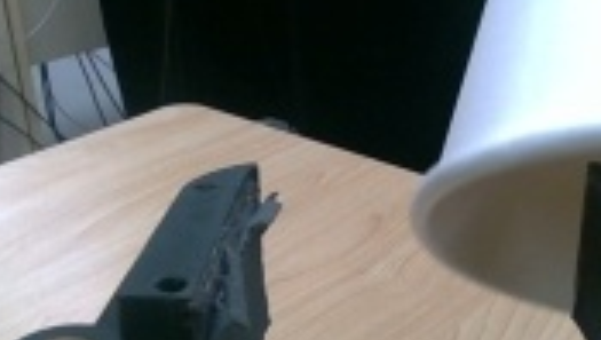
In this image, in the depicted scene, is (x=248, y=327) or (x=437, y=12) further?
(x=437, y=12)

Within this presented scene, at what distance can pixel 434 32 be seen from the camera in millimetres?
1143

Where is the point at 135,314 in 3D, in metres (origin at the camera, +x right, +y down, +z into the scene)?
(-0.016, 0.014, 0.073)

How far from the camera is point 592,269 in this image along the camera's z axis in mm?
98

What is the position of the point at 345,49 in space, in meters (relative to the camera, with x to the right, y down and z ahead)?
(0.079, -0.206, 1.285)

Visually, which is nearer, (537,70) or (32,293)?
(537,70)

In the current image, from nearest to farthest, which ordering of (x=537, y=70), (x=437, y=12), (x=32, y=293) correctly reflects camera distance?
1. (x=537, y=70)
2. (x=32, y=293)
3. (x=437, y=12)

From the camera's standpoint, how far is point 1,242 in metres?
0.421

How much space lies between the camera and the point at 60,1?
1633 mm

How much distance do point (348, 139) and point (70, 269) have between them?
0.997 meters

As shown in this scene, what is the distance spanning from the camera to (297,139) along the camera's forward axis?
0.541 meters

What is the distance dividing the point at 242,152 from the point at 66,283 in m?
0.175

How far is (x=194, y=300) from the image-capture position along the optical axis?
72mm

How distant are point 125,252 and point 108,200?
63mm

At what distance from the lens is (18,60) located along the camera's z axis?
1.614 m

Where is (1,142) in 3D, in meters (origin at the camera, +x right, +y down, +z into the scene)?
(-0.665, -0.061, 1.707)

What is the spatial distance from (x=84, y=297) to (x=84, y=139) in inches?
8.04

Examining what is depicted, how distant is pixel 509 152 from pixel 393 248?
0.325 meters

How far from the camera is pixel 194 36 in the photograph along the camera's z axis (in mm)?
1460

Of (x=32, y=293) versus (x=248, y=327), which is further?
(x=32, y=293)

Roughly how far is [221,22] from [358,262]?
3.649ft

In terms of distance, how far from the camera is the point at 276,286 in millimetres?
373

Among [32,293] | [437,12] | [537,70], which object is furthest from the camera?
[437,12]
